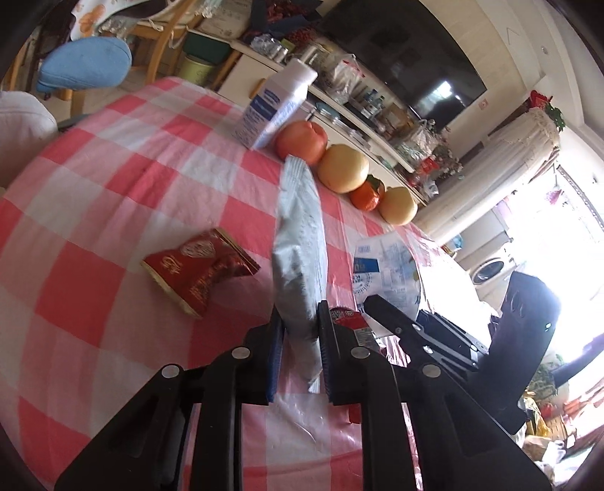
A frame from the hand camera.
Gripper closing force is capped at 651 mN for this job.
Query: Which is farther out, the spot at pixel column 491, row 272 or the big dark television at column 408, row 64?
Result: The spot at pixel column 491, row 272.
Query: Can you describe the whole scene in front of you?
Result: A table covered with a red and white checked cloth has small wrappers, a white bottle and a row of round fruit on it. Behind it are a cluttered cabinet, a dark television on the wall and a pale curtain beside a bright opening. Black gripper jaws reach in from the bottom of the view.
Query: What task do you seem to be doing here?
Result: Picking up items from a table
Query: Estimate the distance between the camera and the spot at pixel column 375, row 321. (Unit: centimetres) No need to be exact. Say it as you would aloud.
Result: Eighteen centimetres.
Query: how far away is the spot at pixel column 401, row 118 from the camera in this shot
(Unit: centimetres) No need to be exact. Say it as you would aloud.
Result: One hundred thirty-six centimetres.
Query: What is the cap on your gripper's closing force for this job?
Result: The closing force is capped at 651 mN.
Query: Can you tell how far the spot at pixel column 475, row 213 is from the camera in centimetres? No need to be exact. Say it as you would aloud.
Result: One hundred fifty-one centimetres.
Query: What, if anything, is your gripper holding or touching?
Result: It is holding a long, silvery-white packet between its jaws.
